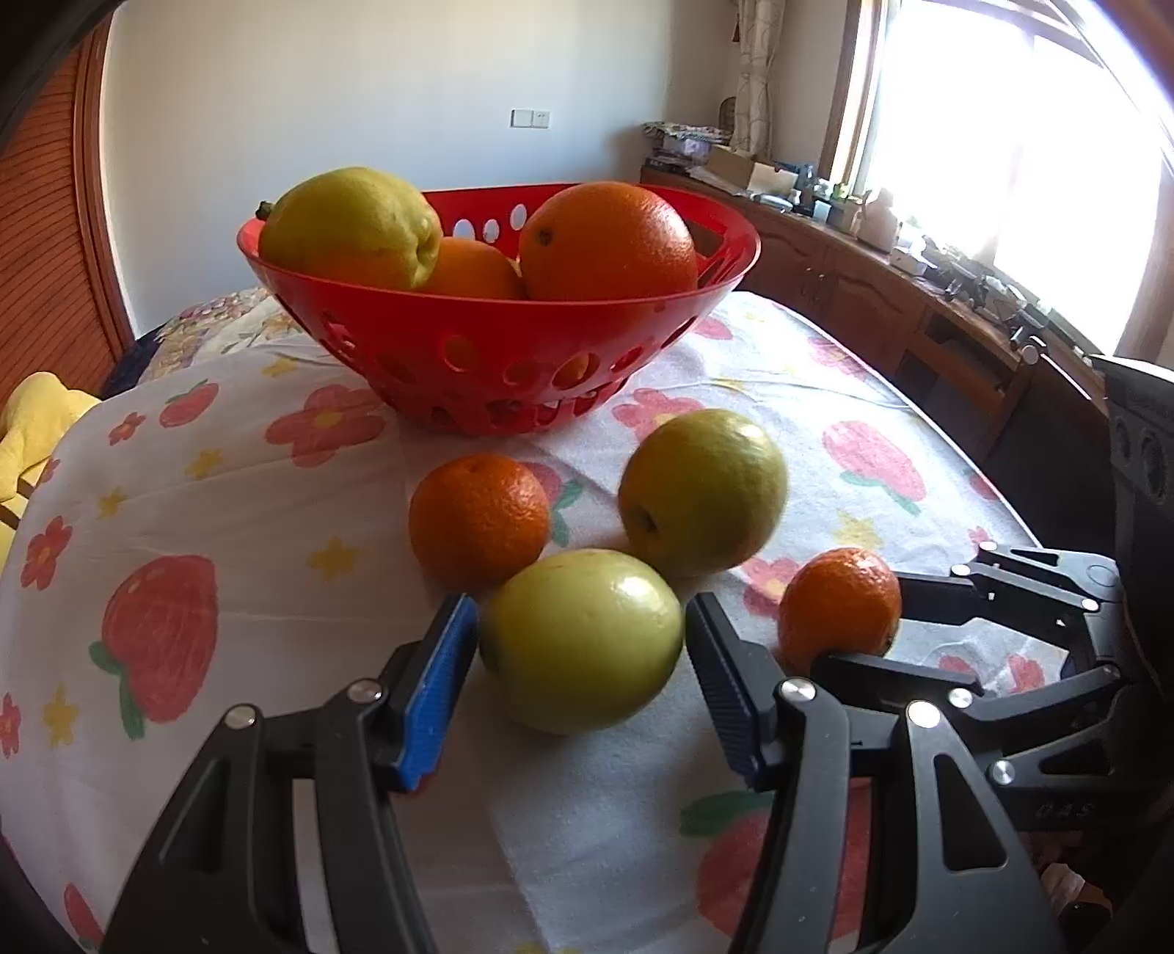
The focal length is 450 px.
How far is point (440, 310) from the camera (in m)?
0.109
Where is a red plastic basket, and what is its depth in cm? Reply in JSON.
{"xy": [470, 365], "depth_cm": 13.5}
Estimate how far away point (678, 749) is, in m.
0.117
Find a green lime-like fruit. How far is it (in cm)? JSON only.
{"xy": [703, 488], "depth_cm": 13.1}
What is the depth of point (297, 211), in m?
0.103
